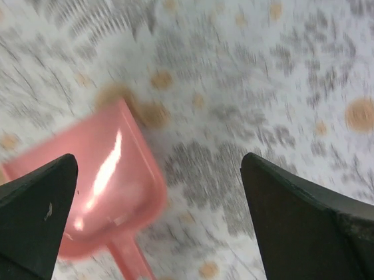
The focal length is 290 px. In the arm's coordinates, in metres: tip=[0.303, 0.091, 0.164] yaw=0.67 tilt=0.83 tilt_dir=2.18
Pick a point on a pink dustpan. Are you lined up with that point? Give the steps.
Pink dustpan: at (105, 182)
Spot straight below the gripper: (150, 135)
Offset right in the image ≈ -0.050 m
Offset up in the image ≈ -0.051 m
Image right, in the arm's axes = (cos(yaw), sin(yaw)) = (cos(0.67), sin(0.67)) = (0.784, 0.621)
Image up, in the arm's axes = (-sin(yaw), cos(yaw)) = (-0.621, 0.784)
Move = offset right · image right + offset up · image up = -0.050 · (0.784, 0.621) + (-0.051) · (-0.621, 0.784) = (-0.008, -0.071) m
Goal = tip + move = (0.303, 0.091) + (-0.008, -0.071) = (0.295, 0.020) m
Distance to move = √((-0.008)² + (-0.071)²) = 0.071 m
Lined up (within 0.02 m)? 0.071 ≥ 0.02, so no
